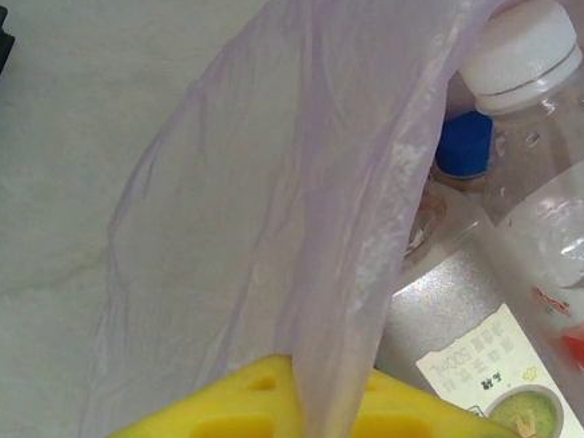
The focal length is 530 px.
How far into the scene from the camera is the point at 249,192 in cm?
34.0

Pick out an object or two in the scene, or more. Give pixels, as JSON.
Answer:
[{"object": "lilac bag", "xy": [326, 173]}]

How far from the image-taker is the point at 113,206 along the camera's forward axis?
35.9cm

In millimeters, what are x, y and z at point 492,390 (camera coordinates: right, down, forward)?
(61, 52, 162)

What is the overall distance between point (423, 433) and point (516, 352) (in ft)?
0.34

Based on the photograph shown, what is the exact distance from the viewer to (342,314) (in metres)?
0.07

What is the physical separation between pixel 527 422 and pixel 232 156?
242 mm

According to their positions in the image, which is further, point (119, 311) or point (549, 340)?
point (119, 311)

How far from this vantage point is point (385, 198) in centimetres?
7.6

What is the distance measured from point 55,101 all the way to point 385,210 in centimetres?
33.7

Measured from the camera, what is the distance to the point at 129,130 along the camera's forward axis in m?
0.37

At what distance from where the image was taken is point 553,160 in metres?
0.15

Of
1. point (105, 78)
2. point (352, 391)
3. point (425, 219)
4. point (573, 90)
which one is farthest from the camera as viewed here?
point (105, 78)

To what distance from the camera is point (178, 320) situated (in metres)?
0.35

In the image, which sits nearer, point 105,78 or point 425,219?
point 425,219

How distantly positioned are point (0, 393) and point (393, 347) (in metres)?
0.27

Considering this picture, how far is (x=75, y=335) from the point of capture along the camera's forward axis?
0.34 m

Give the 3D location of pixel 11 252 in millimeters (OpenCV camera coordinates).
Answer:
(-176, 21, 333)
